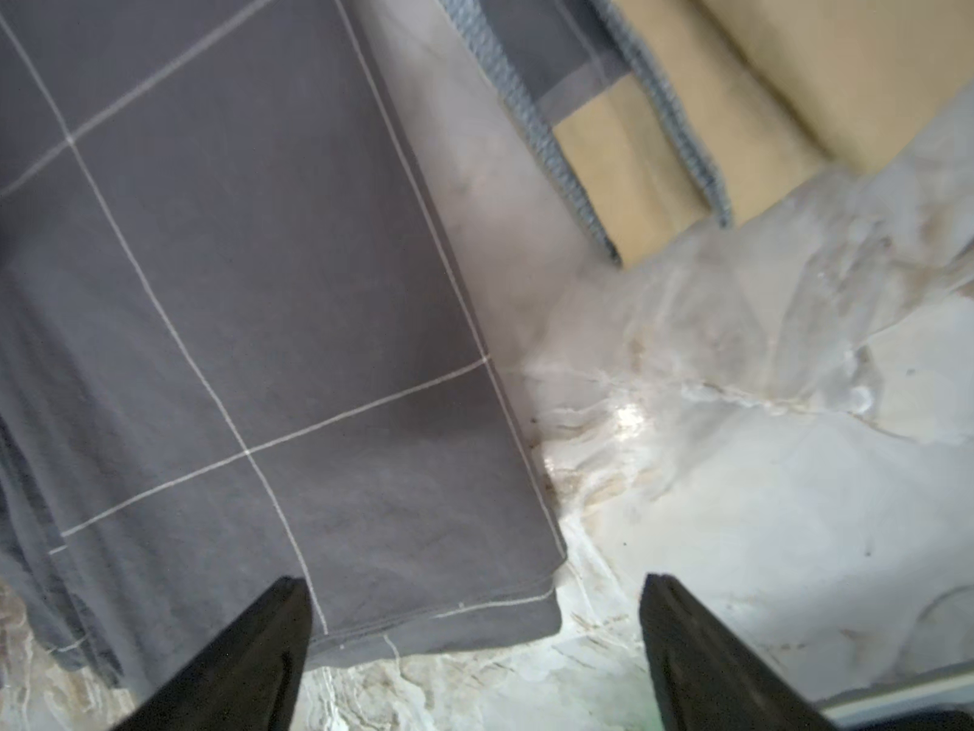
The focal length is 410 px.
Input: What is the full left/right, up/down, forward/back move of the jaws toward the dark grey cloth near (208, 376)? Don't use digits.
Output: Eighty-six millimetres to the left / twenty-seven millimetres up / fifty-one millimetres forward
